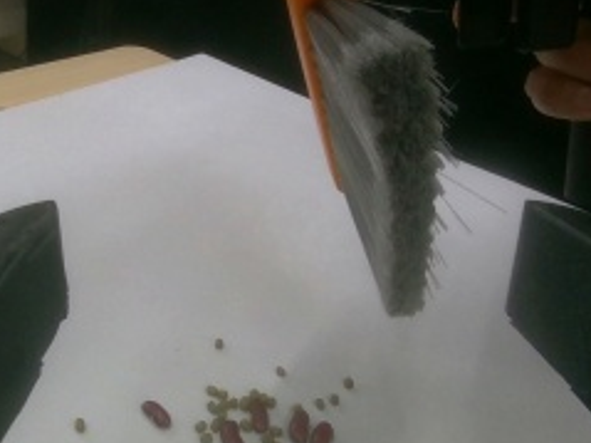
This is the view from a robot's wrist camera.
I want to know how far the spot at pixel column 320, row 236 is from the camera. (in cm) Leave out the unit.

36.4

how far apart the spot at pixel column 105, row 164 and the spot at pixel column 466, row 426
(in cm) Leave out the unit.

27.5

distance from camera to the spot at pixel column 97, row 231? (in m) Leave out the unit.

0.310

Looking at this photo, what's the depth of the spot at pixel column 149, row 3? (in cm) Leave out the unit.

128.8

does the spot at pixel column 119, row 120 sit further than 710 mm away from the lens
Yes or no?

No

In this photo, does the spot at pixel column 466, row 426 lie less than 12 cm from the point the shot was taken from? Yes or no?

No

